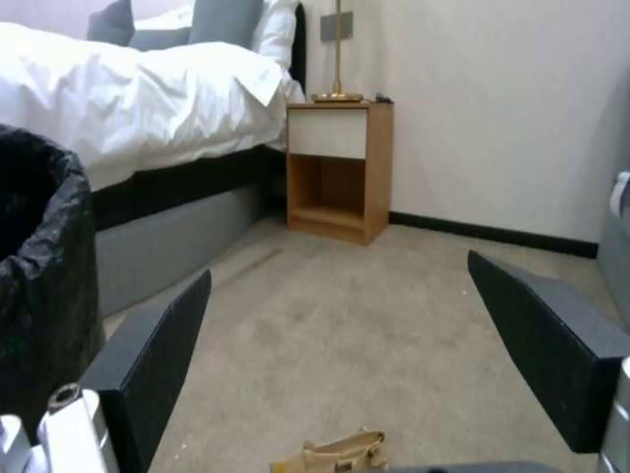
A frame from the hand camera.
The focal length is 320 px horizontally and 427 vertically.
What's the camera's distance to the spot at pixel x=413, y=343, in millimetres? 807 millimetres.
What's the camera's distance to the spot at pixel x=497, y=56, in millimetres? 1281 millimetres.
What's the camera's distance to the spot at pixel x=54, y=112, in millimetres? 692 millimetres.
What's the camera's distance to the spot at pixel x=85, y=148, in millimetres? 748 millimetres.
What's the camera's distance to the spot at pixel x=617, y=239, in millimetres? 911 millimetres.
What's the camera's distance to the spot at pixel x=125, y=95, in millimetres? 831 millimetres.
